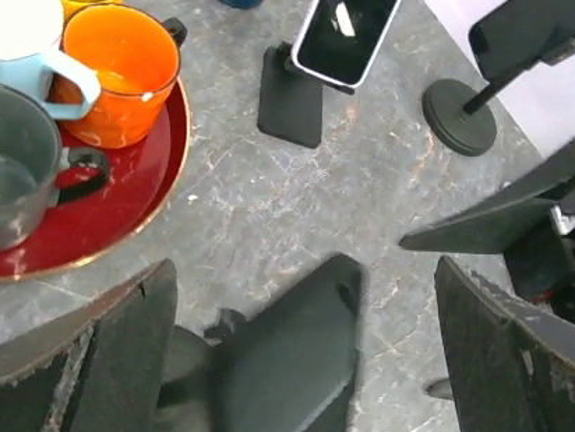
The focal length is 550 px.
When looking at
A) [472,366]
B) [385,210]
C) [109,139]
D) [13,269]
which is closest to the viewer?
[472,366]

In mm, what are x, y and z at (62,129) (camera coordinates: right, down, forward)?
(-186, -72, 457)

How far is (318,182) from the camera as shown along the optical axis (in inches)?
21.99

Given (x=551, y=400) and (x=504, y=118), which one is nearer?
(x=551, y=400)

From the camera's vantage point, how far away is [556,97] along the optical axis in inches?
29.43

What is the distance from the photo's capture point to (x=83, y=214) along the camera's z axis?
0.435 m

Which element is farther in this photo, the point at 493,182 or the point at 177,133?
the point at 493,182

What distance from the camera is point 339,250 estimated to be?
20.97 inches

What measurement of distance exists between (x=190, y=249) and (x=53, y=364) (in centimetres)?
38.6

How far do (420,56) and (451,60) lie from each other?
2.35 inches

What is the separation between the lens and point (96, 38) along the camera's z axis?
43.8cm

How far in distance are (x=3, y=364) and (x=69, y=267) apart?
0.330 meters

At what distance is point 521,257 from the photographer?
339mm

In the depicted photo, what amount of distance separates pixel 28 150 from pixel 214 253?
0.544 feet

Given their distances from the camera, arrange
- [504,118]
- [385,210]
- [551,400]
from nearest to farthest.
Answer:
[551,400] < [385,210] < [504,118]

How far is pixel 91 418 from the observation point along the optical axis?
95mm

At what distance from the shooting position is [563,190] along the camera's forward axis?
0.301m

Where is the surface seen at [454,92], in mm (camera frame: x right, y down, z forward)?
(219, -161, 703)

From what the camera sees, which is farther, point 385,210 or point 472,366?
point 385,210

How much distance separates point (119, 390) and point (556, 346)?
0.260 ft

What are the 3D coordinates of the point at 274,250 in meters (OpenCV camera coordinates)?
(-0.012, 0.032, 0.501)

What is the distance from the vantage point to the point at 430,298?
1.831 ft

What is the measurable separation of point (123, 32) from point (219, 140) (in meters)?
0.131
